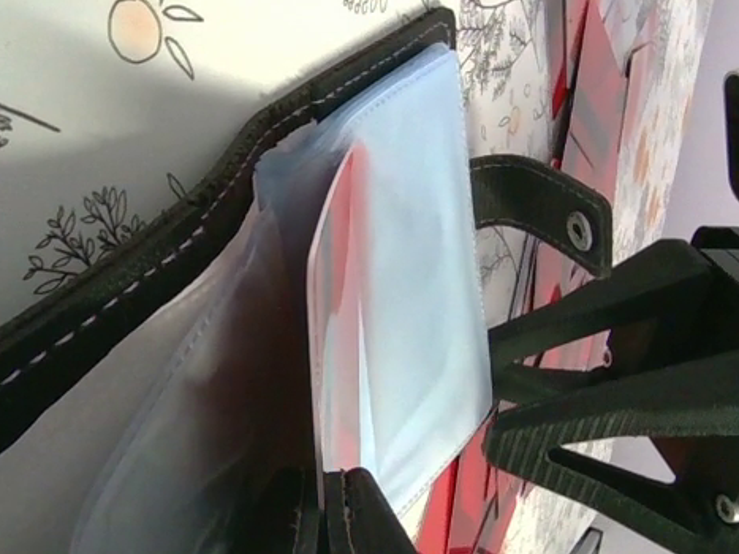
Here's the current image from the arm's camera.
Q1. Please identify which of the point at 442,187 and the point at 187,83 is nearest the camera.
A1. the point at 187,83

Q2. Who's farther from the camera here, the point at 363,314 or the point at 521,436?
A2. the point at 521,436

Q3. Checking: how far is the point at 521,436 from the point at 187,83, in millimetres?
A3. 126 mm

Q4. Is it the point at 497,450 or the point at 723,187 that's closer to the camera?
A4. the point at 497,450

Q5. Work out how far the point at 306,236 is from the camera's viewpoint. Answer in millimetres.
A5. 107 mm

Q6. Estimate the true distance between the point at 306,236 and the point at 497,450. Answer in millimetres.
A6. 97 mm

